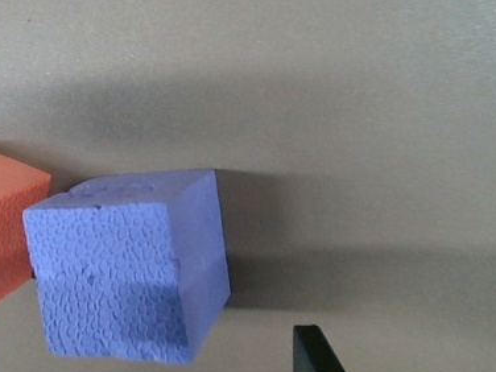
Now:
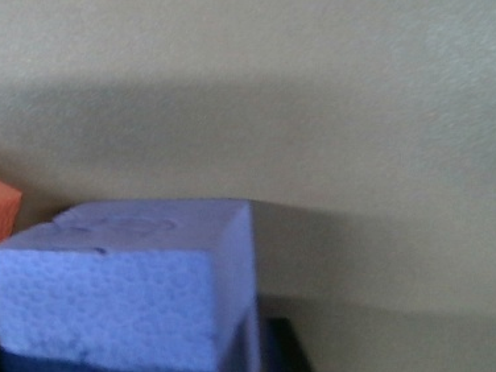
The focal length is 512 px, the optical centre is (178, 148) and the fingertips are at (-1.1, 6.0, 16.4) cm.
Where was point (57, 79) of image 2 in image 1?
[70, 86]
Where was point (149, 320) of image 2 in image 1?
[132, 251]
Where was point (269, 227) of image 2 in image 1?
[235, 189]
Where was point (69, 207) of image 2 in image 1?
[82, 181]
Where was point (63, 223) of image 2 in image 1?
[76, 192]
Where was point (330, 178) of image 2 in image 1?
[278, 149]
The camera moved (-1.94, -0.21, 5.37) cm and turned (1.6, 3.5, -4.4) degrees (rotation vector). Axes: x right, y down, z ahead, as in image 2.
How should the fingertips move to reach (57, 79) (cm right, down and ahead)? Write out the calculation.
In image 1: (70, 86)
Lens distortion: small
Without the rotation = (70, 86) rotated by (-1.6, -3.5, 4.4) degrees = (42, 90)
Shift in x = 42 - 57 = -15 px
Pixels from centre = 42 - 178 = -136 px
Depth = (focal length * move right - pixels from centre * move ahead) / shift = (512 * (-1.94) - (-136) * 5.37) / (-15) = (-993.28 - (-730.32)) / (-15) = -262.96 / (-15) = 17.5 cm
Right of the camera = (x - centre x) * depth / focal length = (57 - 178) * 17.5 / 512 = -4.1 cm
Down from the camera = (y - centre y) * depth / focal length = (79 - 148) * 17.5 / 512 = -2.4 cm
From the fingertips = (right, down, depth) - fingertips = (-4.1, -2.4, 17.5) - (-1.1, 6.0, 16.4) = (-3.0, -8.4, 1.1) cm
Would the fingertips close on that exact spot? no
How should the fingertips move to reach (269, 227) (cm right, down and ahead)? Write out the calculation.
In image 1: (235, 189)
Lens distortion: small
Without the rotation = (235, 189) rotated by (-1.6, -3.5, 4.4) degrees = (200, 206)
Shift in x = 200 - 269 = -69 px
Pixels from centre = 200 - 178 = 22 px
Depth = (focal length * move right - pixels from centre * move ahead) / shift = (512 * (-1.94) - 22 * 5.37) / (-69) = (-993.28 - 118.14) / (-69) = -1111.42 / (-69) = 16.1 cm
Right of the camera = (x - centre x) * depth / focal length = (269 - 178) * 16.1 / 512 = 2.9 cm
Down from the camera = (y - centre y) * depth / focal length = (227 - 148) * 16.1 / 512 = 2.5 cm
From the fingertips = (right, down, depth) - fingertips = (2.9, 2.5, 16.1) - (-1.1, 6.0, 16.4) = (4.0, -3.5, -0.3) cm
Would the fingertips close on that exact spot? no
